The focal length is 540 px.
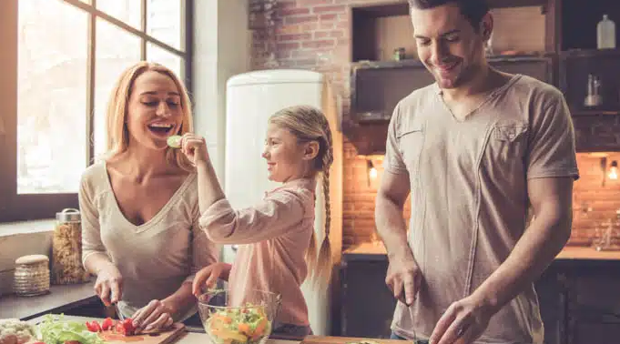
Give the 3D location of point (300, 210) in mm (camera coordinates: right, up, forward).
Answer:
(-25, -104, 1449)

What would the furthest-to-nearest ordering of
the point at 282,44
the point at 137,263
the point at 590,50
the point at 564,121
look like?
1. the point at 282,44
2. the point at 590,50
3. the point at 137,263
4. the point at 564,121

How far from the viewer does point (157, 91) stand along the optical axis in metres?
1.58

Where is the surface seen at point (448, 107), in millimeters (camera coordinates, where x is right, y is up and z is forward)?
(363, 168, 1412)

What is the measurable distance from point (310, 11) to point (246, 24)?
0.52 meters

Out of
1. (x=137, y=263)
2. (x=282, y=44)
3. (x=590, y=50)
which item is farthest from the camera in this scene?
(x=282, y=44)

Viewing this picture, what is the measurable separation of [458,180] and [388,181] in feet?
0.79

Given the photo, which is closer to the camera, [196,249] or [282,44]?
[196,249]

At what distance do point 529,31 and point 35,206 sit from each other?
3277 millimetres

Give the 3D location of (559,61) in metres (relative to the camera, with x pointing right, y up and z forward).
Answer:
(1.54, 0.68, 3.33)

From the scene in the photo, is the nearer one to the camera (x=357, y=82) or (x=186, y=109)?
(x=186, y=109)

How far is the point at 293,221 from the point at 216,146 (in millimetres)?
2511

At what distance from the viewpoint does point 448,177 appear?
1.37m

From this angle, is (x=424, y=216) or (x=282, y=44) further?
(x=282, y=44)

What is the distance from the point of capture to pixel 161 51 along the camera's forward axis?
3612 mm

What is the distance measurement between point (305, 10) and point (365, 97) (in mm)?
1018

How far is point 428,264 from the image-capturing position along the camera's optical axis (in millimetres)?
1399

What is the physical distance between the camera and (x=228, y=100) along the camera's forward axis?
3.52m

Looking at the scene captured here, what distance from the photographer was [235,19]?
405cm

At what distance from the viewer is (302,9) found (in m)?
4.16

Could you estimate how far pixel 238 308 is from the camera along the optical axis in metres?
1.17

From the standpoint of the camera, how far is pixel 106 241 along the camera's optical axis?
1.59 metres

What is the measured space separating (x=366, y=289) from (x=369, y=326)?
228mm
